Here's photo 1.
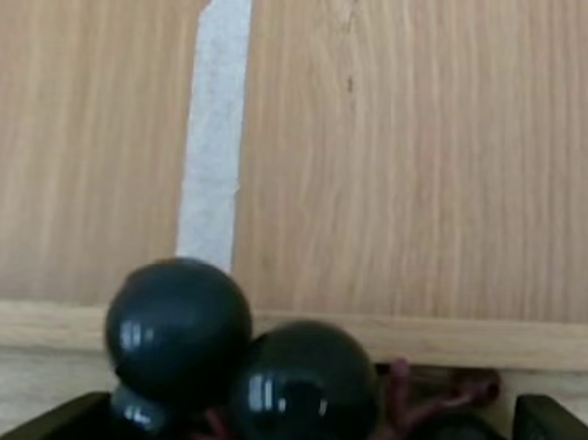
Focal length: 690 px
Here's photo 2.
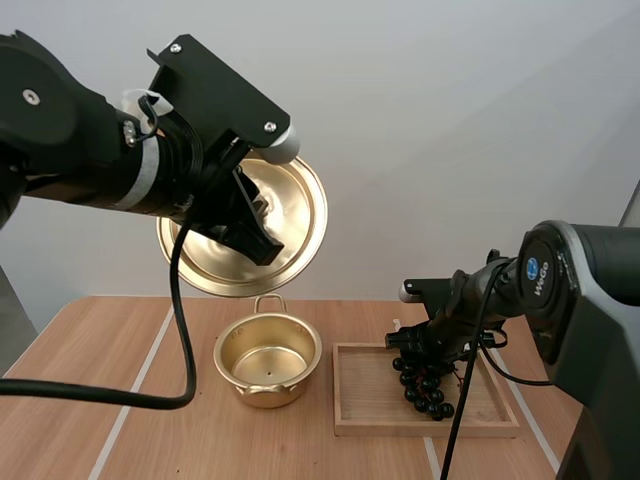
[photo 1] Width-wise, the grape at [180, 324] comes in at 1.8 centimeters.
